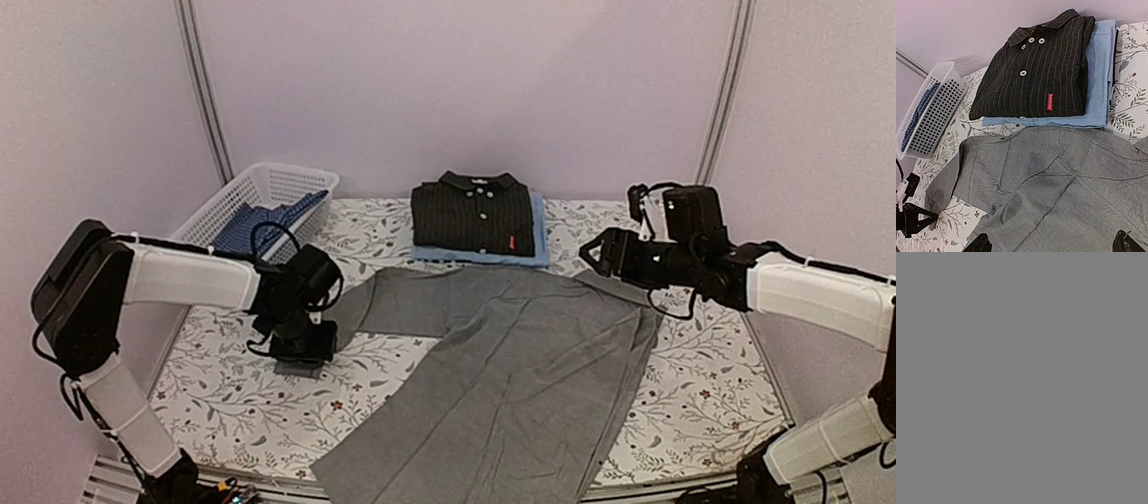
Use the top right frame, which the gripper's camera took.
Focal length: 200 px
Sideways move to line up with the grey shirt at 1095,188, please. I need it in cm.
Right 6.3 cm.
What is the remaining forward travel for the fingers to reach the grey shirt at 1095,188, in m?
0.150 m.
